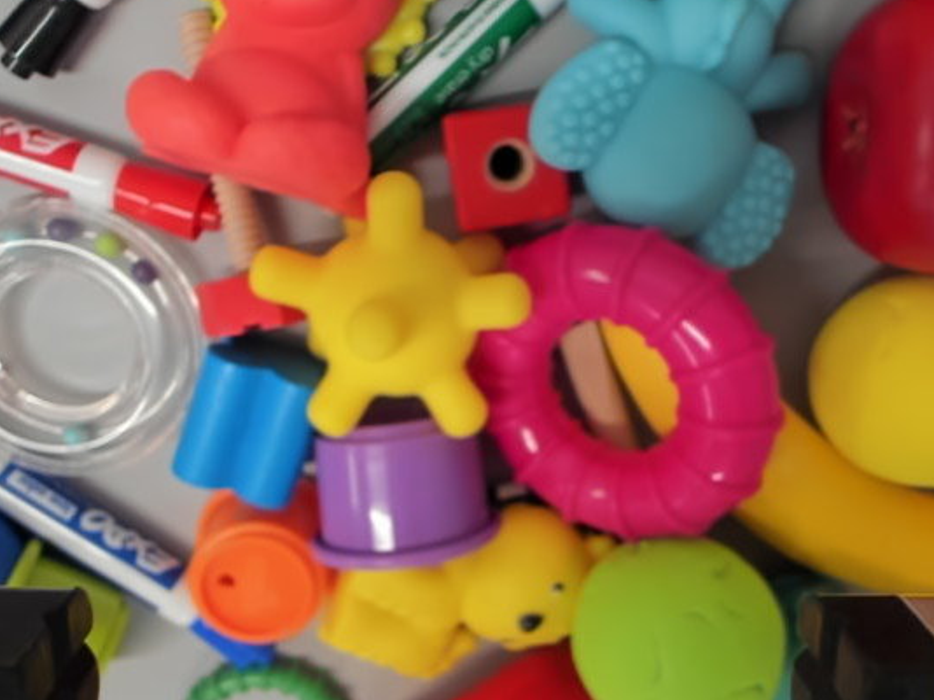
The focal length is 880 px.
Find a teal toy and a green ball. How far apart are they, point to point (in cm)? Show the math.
Teal toy: pixel (649, 112), depth ≈ 22.6 cm
Green ball: pixel (679, 634), depth ≈ 23.6 cm
Gap across the image ≈ 13.6 cm
Depth gap = 23.6 - 22.6 = 1.0 cm
Total distance = √(gap across the image² + depth gap²) = √(13.6² + 1.0²) = 13.6 cm
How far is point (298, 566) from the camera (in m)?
0.272
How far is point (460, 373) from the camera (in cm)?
24.7
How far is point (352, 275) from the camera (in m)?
0.229
